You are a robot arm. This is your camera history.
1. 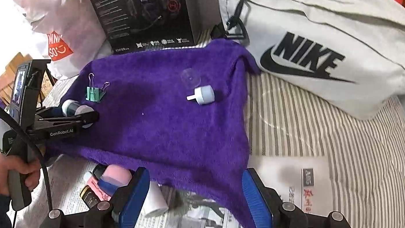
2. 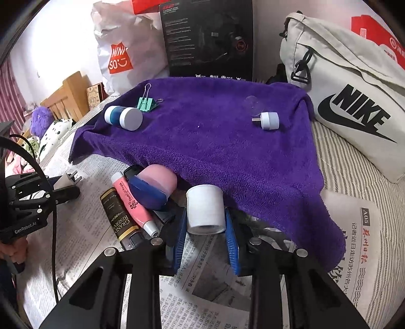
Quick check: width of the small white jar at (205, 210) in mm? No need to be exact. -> I'd put it at 27 mm.
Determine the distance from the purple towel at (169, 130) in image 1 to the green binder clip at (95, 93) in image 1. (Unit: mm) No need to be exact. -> The distance is about 180 mm.
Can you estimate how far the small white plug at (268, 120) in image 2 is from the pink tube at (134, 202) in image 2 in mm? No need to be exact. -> roughly 174 mm
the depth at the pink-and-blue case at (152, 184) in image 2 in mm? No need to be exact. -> The camera is 119 mm from the pink-and-blue case at (152, 184) in image 2.
